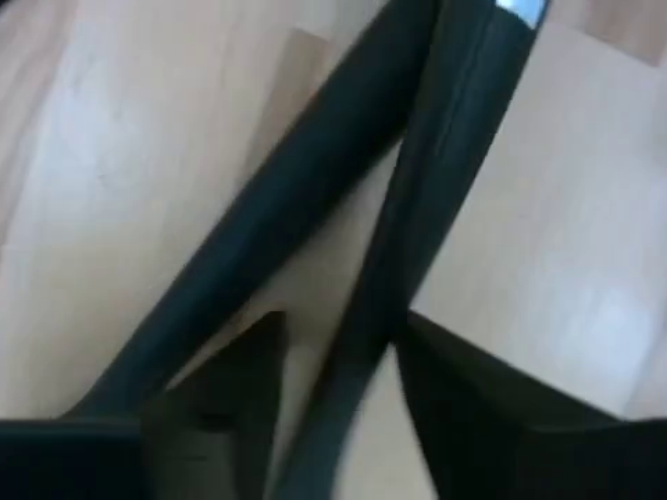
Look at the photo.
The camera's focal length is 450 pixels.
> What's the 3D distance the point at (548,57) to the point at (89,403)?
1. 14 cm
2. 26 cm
1. 14 cm
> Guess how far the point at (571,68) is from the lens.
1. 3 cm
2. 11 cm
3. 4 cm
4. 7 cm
2. 11 cm
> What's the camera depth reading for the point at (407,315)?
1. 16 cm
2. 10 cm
2. 10 cm
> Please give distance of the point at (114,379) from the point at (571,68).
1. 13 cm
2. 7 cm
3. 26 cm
1. 13 cm
